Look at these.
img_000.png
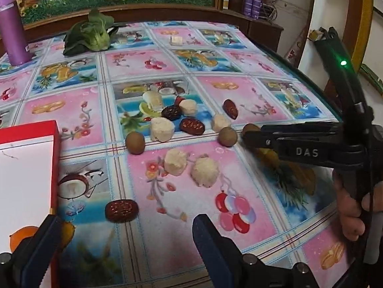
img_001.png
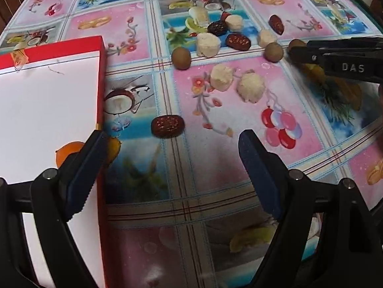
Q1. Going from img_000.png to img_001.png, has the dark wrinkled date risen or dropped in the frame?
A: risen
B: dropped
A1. A

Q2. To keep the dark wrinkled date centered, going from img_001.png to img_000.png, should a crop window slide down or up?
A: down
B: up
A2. A

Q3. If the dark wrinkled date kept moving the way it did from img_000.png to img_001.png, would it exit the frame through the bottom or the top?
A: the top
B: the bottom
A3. A

